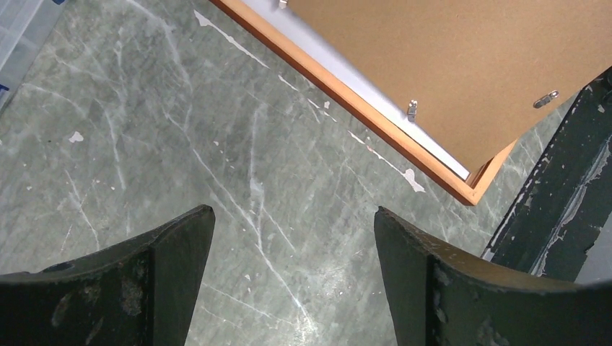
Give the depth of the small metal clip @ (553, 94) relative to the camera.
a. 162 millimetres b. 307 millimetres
b

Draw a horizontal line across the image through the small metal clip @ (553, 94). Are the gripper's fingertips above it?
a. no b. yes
a

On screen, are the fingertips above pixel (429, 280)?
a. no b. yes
b

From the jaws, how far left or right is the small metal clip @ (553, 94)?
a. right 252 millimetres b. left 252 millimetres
a

